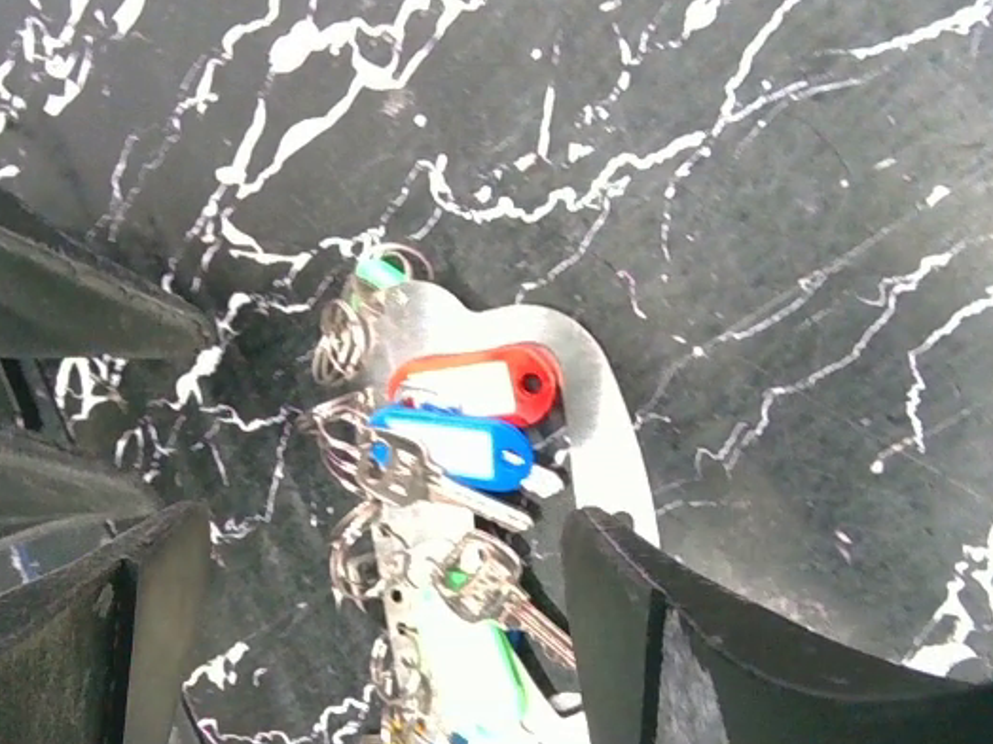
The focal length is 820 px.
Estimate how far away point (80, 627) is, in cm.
9.3
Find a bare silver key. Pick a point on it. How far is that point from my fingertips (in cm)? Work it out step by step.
Where the fingertips would meet: at (380, 522), depth ~ 14.9 cm
Bare silver key: at (402, 481), depth ~ 23.7 cm
Forward = object depth - fingertip depth = 23.7 - 14.9 = 8.8 cm
Right of the fingertips ~ 0.2 cm
Down from the fingertips ~ -0.1 cm
Total distance = sqrt(forward**2 + right**2 + down**2) = sqrt(8.8**2 + 0.2**2 + (-0.1)**2) = 8.8 cm
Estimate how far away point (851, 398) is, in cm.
18.3
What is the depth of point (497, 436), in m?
0.219
